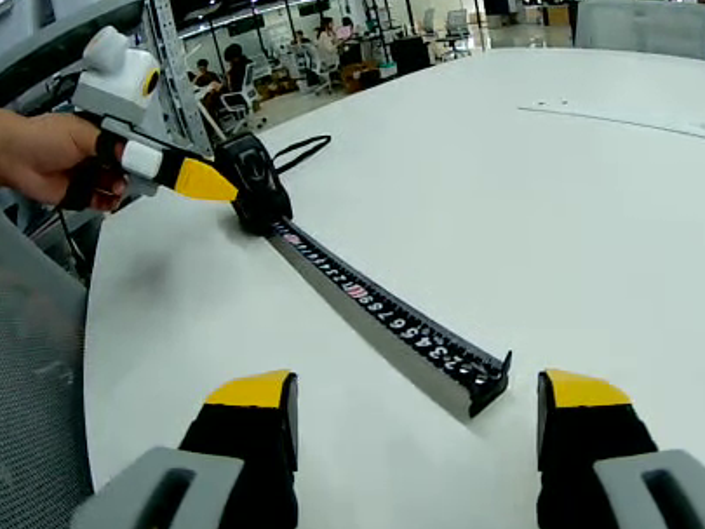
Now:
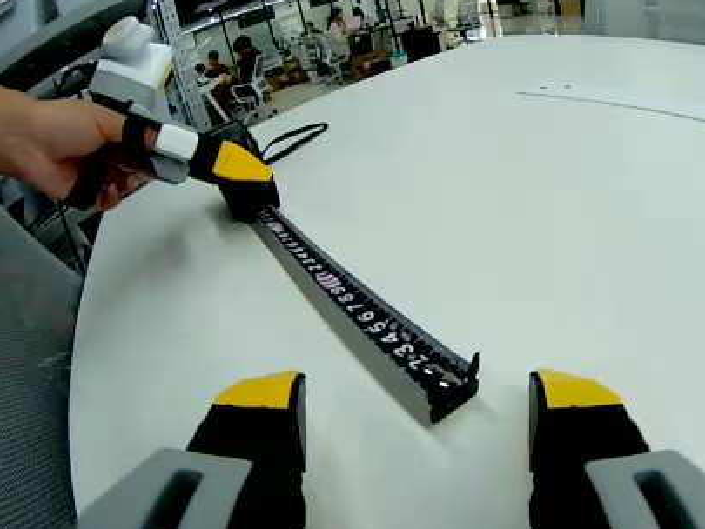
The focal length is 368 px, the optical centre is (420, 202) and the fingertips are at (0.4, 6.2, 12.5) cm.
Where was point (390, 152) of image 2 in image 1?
[397, 165]
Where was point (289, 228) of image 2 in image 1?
[307, 240]
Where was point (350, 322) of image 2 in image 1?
[384, 329]
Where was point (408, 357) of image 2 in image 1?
[443, 359]
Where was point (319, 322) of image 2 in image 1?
[348, 330]
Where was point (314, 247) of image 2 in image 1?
[335, 259]
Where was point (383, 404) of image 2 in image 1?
[415, 404]
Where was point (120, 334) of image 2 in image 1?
[134, 346]
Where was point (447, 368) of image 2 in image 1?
[481, 367]
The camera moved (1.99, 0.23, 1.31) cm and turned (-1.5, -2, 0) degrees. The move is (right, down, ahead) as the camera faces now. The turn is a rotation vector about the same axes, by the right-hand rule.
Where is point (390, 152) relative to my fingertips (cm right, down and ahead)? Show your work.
Same point in image 1: (397, 165)
Lens distortion: small
With the camera's turn undone = (397, 165) rotated by (1.5, 2, 0) degrees = (410, 155)
Shift in x = 410 - 390 = 20 px
Pixels from centre = 410 - 420 = -10 px
Depth = (focal length * move right - pixels from centre * move ahead) / shift = (368 * 1.99 - (-10) * 1.31) / 20 = (732.32 - (-13.1)) / 20 = 745.42 / 20 = 37.3 cm
Right of the camera = (x - centre x) * depth / focal length = (390 - 420) * 37.3 / 368 = -3.0 cm
Down from the camera = (y - centre y) * depth / focal length = (152 - 202) * 37.3 / 368 = -5.1 cm
Offset = (right, down, depth) - fingertips = (-3.0, -5.1, 37.3) - (0.4, 6.2, 12.5) = (-3.4, -11.3, 24.8) cm
Between the fingers? no
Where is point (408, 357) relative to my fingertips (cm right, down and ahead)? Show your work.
Same point in image 1: (443, 359)
Lens distortion: small
With the camera's turn undone = (443, 359) rotated by (1.5, 2, 0) degrees = (456, 348)
Shift in x = 456 - 408 = 48 px
Pixels from centre = 456 - 420 = 36 px
Depth = (focal length * move right - pixels from centre * move ahead) / shift = (368 * 1.99 - 36 * 1.31) / 48 = (732.32 - 47.16) / 48 = 685.16 / 48 = 14.3 cm
Right of the camera: about -0.5 cm
Down from the camera: about 6.4 cm
Offset = (right, down, depth) - fingertips = (-0.5, 6.4, 14.3) - (0.4, 6.2, 12.5) = (-0.9, 0.2, 1.8) cm
Between the fingers? no
